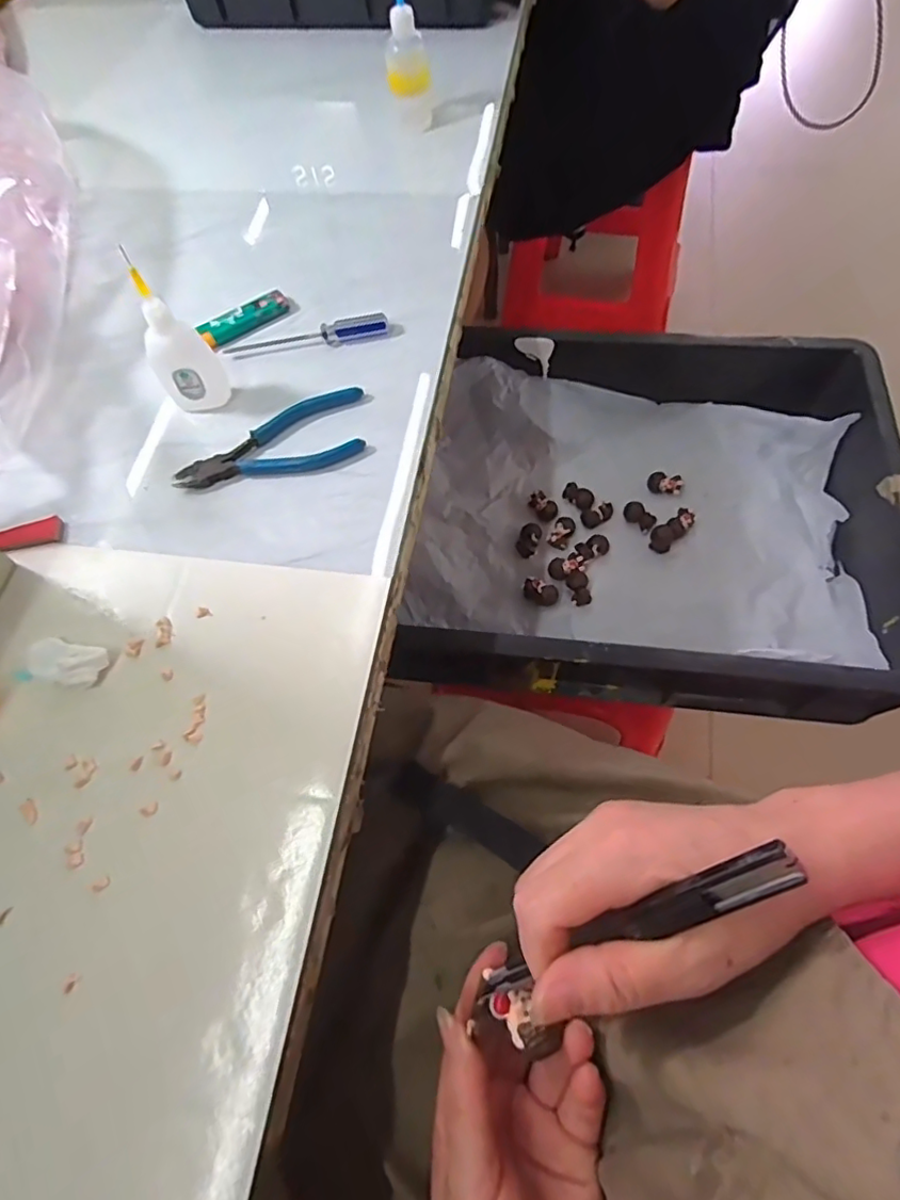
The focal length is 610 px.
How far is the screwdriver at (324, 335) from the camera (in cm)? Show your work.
Edges: (225, 354), (389, 323)
Real span across the line of sight ~ 12.9 cm
Span in the image = sqrt((389 - 225)**2 + (354 - 323)**2) = 167 px
Depth = focal length * real span / span in the image = 610 * 12.9 / 167 = 47.1 cm
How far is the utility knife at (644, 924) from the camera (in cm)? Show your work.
Edges: (485, 982), (798, 859)
Real span across the line of sight ~ 12.7 cm
Span in the image = sqrt((798 - 485)**2 + (982 - 859)**2) = 336 px
Depth = focal length * real span / span in the image = 610 * 12.7 / 336 = 23.1 cm
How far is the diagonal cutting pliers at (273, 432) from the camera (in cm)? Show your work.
Edges: (182, 486), (357, 387)
Real span across the line of sight ~ 14.1 cm
Span in the image = sqrt((357 - 182)**2 + (486 - 387)**2) = 201 px
Depth = focal length * real span / span in the image = 610 * 14.1 / 201 = 42.8 cm
